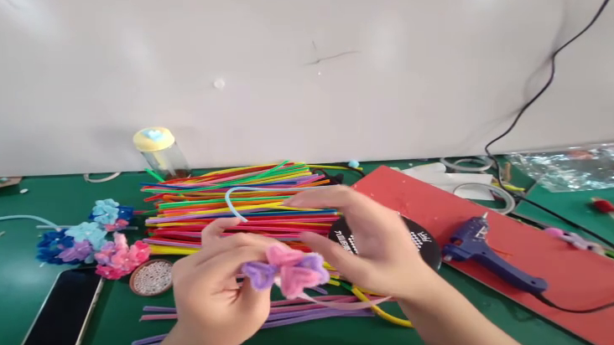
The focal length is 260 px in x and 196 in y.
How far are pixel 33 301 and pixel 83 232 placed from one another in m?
0.15

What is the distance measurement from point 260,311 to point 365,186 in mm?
406

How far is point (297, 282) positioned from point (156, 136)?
40.6 centimetres

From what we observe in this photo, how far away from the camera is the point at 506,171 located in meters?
0.59

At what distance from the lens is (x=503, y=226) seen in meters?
0.47

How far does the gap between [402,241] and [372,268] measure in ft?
0.10

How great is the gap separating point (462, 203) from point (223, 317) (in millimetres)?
475

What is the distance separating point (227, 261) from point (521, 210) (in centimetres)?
54.5

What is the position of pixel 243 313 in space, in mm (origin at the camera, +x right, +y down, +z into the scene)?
(-36, 107, 139)

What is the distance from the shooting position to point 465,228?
0.44 m

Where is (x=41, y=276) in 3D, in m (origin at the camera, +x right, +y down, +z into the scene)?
(-0.437, 0.228, 0.340)

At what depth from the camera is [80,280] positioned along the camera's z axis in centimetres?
32.5

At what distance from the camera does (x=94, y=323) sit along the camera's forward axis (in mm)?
293

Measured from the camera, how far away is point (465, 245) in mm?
412

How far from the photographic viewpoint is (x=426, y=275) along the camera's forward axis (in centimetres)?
19.3

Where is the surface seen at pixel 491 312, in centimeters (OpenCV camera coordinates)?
(22.8, 23.8, 37.3)

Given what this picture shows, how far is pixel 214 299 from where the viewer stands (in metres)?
0.13

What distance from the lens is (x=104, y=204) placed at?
1.279 ft
